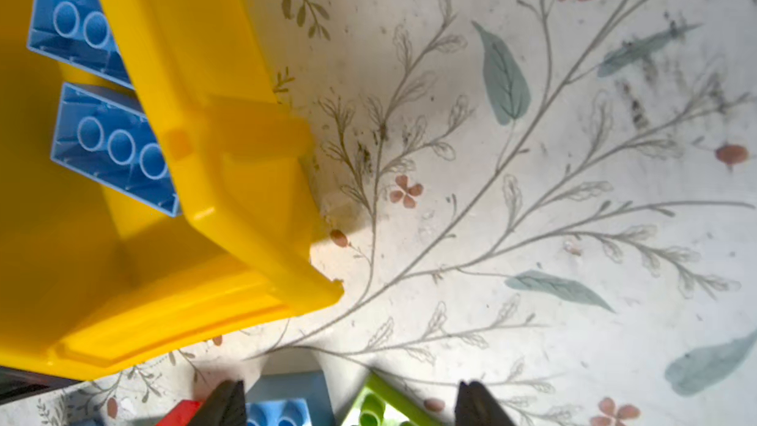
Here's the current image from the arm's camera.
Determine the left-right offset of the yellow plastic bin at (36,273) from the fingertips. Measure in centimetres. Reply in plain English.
The off-center distance of the yellow plastic bin at (36,273) from the gripper centerline is 12.9 centimetres to the left.
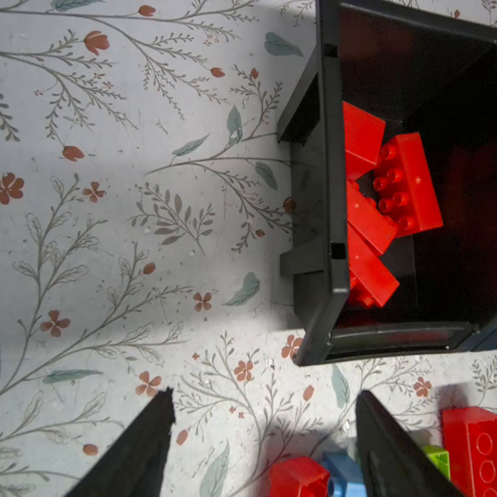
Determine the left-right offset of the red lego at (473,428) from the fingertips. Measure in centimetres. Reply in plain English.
The off-center distance of the red lego at (473,428) from the gripper centerline is 14.5 centimetres to the right.
